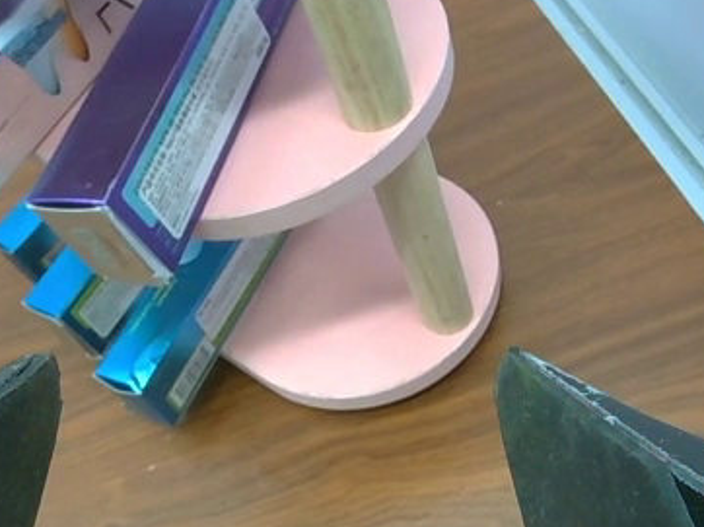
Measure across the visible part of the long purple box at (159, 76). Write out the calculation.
Physical span ≈ 6.0 cm
Endpoints: (115, 50), (238, 122)
Span in the image = √((238 − 115)² + (122 − 50)²) = 143 px
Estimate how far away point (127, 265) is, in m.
0.30
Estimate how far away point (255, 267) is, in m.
0.50
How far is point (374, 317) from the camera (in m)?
0.46
